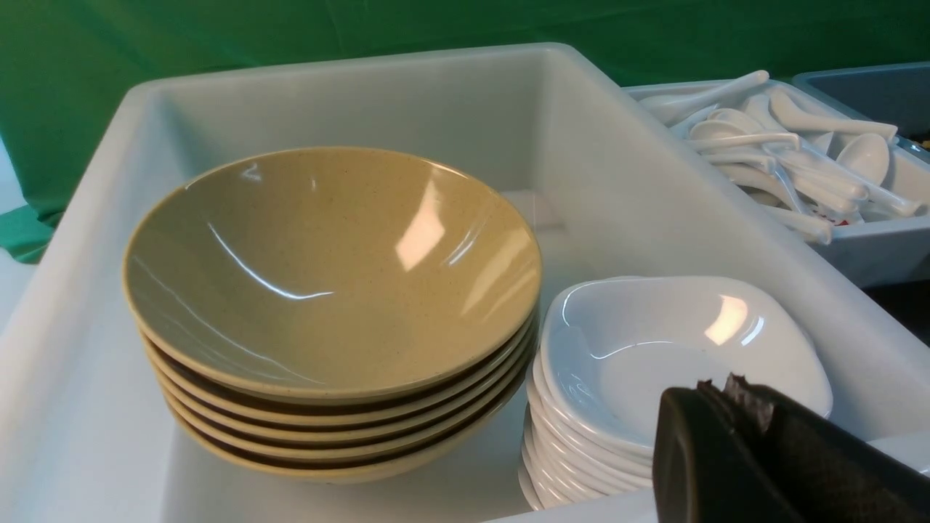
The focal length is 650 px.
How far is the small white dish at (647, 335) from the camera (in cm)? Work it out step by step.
Physical size ~ 13.2 cm
Opposite edges: (546, 381), (800, 330)
Size in pixels = sqrt((800 - 546)**2 + (381 - 330)**2) = 259 px
Depth = focal length * physical size / size in pixels = 650 * 13.2 / 259 = 33.1 cm
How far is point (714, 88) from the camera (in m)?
0.673
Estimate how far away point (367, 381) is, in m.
0.373
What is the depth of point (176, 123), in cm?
58.9
